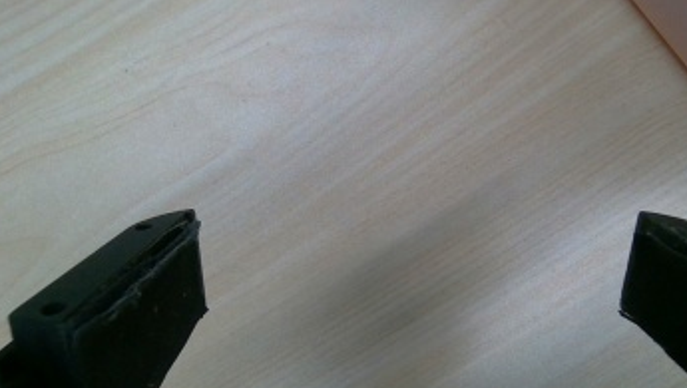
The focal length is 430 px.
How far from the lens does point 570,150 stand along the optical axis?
0.141 metres

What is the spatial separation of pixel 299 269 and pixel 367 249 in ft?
0.079

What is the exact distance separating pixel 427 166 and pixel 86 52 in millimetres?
129

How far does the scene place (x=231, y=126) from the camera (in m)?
0.154

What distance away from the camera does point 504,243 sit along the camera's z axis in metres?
0.141

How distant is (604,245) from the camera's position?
13.7 cm

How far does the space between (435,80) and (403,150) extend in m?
0.027

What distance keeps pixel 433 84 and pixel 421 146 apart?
0.86 inches

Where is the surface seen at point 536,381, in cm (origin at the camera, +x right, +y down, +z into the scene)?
(6.3, 6.1, 13.6)

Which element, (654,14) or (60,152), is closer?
(654,14)

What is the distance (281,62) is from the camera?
154 mm

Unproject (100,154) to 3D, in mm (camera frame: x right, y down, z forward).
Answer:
(-86, -14, 158)

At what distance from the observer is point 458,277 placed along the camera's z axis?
14.2 cm

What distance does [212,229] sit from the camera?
0.152m

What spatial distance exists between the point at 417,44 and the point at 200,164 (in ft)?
0.283

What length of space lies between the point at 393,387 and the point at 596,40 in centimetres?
13.6

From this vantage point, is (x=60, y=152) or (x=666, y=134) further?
(x=60, y=152)

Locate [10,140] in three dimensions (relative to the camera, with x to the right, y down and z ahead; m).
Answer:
(-0.119, -0.019, 0.162)

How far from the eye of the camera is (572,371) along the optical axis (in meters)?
0.135

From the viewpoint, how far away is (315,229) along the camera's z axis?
148mm
